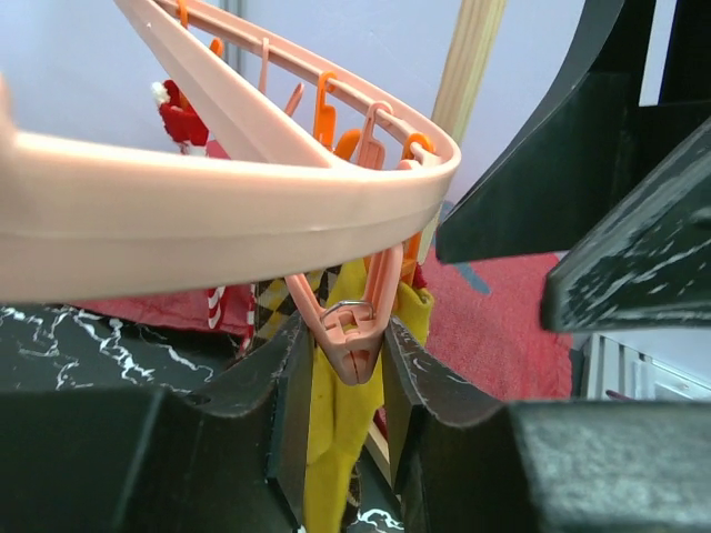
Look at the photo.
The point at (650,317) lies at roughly 9.2 cm from the camera.
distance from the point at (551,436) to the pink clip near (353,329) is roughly 9.8 cm
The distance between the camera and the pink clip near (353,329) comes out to 12.9 cm.
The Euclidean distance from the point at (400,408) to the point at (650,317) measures 5.8 cm.
